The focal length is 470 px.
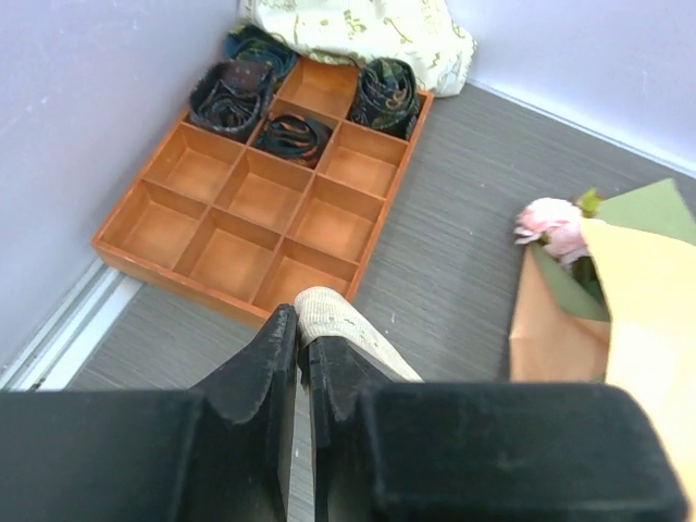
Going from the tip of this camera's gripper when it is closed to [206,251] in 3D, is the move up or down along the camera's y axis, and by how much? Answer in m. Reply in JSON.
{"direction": "up", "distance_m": 0.029}

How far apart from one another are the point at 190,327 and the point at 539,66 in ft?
1.79

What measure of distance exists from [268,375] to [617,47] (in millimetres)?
648

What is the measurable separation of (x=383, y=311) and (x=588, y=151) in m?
0.36

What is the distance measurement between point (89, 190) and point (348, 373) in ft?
1.56

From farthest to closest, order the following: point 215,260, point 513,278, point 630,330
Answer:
point 513,278 → point 215,260 → point 630,330

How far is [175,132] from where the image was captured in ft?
1.68

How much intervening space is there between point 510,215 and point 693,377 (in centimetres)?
24.4

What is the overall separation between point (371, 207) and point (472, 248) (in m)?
0.13

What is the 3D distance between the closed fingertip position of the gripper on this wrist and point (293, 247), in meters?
0.34

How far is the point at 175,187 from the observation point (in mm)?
528

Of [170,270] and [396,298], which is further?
[396,298]

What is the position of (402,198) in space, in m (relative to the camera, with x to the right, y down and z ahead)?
(0.064, -0.074, 0.568)

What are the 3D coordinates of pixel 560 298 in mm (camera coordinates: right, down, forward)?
(224, 40, 517)

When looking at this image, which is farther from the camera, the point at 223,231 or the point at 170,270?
the point at 223,231

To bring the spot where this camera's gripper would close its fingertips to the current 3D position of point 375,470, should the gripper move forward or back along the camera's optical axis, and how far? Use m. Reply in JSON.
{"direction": "back", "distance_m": 0.117}

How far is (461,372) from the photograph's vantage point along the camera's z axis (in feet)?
1.58

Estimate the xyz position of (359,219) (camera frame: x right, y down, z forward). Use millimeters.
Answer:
(12, -48, 540)

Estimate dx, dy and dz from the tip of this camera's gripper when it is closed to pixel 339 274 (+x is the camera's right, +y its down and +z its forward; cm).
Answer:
(0.6, -0.5, 34.8)

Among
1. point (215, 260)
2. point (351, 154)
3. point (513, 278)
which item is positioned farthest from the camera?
point (351, 154)

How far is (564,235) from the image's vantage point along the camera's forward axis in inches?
20.45

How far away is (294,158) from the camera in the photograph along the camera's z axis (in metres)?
0.51

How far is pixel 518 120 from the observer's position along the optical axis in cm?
64.9

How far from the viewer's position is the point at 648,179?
62.8cm

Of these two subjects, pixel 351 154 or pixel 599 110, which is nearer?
pixel 351 154

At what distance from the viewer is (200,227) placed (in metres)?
0.47

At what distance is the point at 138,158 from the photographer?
524mm
